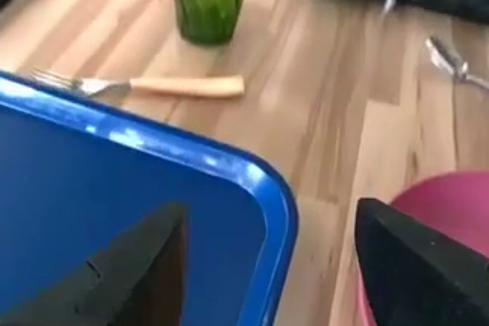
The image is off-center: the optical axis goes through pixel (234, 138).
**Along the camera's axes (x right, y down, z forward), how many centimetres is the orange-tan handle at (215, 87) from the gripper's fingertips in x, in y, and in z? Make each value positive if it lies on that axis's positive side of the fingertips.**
(-2.7, -6.8, 36.9)

